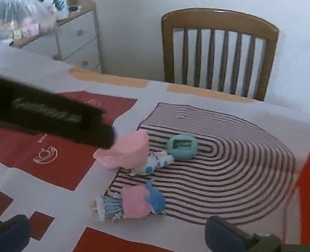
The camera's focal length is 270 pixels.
**how far the round teal stand seen at x=181, y=146 from the big pink hat seen at x=123, y=149
I need it in centimeters.**
Approximately 7.4 cm.

**What's the range from the camera to the round teal stand seen at x=181, y=146 (centimeters)?**
Around 33.6 cm.

**How far is the big pink hat seen at x=123, y=149 from where the picture was taken (centimeters)?**
About 31.9 cm.

**In this image, which is closer: the point at x=270, y=82 or the point at x=225, y=155?**
The point at x=225, y=155, by the look of it.

